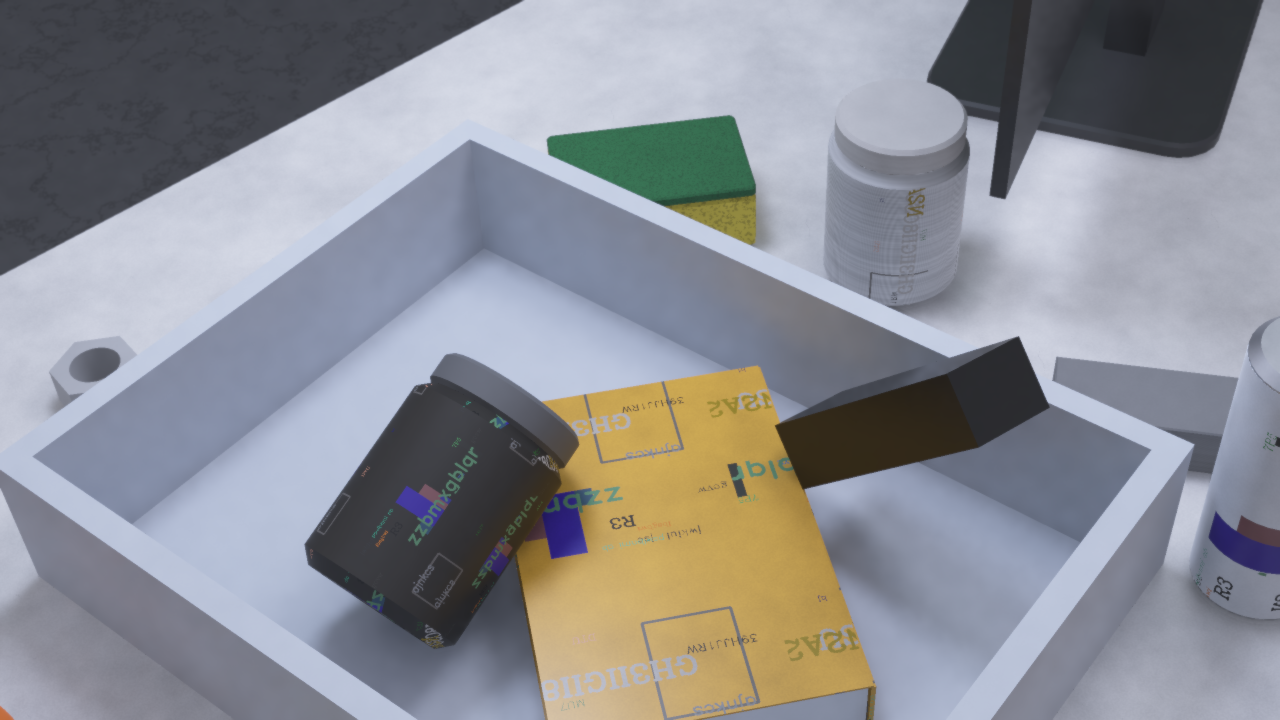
Which is at a greater distance from the camera, the surface at [110, 259] or the surface at [193, 619]?
The more distant is the surface at [110, 259].
Please estimate how far the block at [914, 415] lies from the jar at [444, 500].
Around 19 cm.
camera to the block at [914, 415] distance pls
Estimated at 67 cm.
What is the depth value of the jar at [444, 500]?
It's 68 cm away.
Work out how far the surface at [1082, 638] is from the surface at [233, 509].
Around 38 cm.
